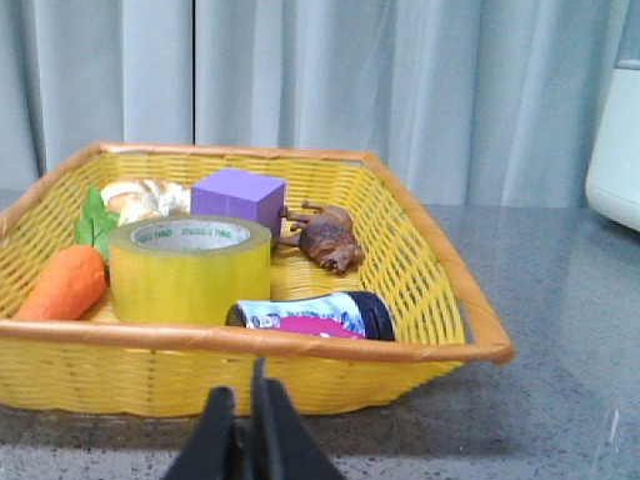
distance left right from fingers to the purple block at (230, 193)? left: 0.4 inches
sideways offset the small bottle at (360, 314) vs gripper right: 2.3 inches
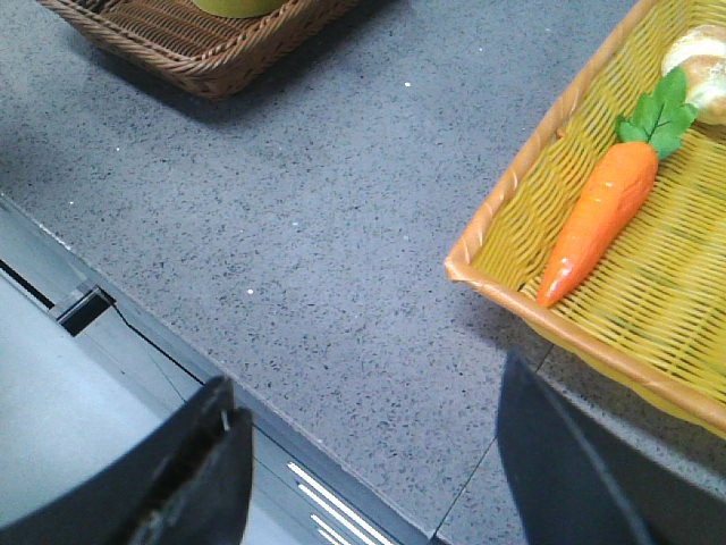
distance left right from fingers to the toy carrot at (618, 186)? right: 6.3 inches
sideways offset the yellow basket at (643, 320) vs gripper right: 6.6 inches
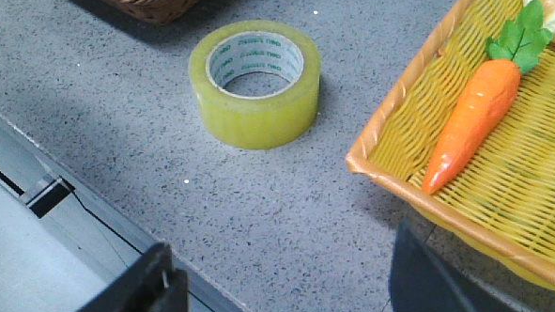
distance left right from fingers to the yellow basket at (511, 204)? right: 6.7 inches
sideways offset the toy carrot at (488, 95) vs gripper right: 6.4 inches
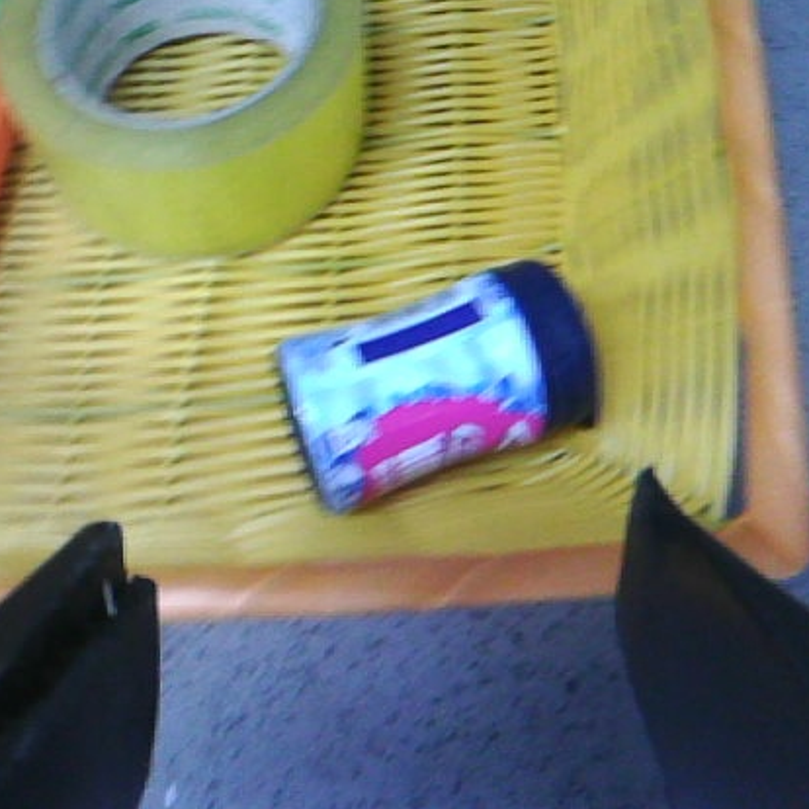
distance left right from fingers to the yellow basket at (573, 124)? right: 2.6 inches
